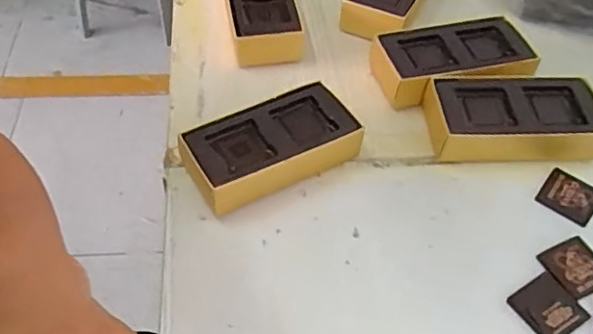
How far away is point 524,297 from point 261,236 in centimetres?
16.0

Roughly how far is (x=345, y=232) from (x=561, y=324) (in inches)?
5.22

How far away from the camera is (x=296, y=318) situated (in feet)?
1.114

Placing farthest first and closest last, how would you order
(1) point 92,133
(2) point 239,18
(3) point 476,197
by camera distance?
(1) point 92,133 → (2) point 239,18 → (3) point 476,197

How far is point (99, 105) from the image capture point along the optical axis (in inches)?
57.87

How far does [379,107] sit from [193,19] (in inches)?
7.44

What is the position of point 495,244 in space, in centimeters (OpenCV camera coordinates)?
(12.5, 4.9, 37.6)

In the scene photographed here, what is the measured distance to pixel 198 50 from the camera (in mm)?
475

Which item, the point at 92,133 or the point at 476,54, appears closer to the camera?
the point at 476,54

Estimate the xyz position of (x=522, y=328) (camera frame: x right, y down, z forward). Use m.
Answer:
(0.129, 0.093, 0.346)

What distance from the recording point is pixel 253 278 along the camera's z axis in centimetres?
35.3

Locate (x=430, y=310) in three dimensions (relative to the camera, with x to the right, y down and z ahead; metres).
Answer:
(0.079, 0.084, 0.350)

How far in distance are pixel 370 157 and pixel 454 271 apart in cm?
9.9

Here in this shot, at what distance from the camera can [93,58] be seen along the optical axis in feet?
5.390

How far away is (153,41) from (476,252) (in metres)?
1.451

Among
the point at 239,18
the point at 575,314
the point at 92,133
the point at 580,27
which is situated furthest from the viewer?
the point at 92,133

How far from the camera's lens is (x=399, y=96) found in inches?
17.36

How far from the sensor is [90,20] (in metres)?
1.724

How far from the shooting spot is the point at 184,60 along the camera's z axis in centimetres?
47.2

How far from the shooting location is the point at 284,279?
0.354 meters

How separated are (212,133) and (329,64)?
14.1 cm

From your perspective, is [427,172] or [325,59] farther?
[325,59]

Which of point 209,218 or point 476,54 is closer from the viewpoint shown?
point 209,218
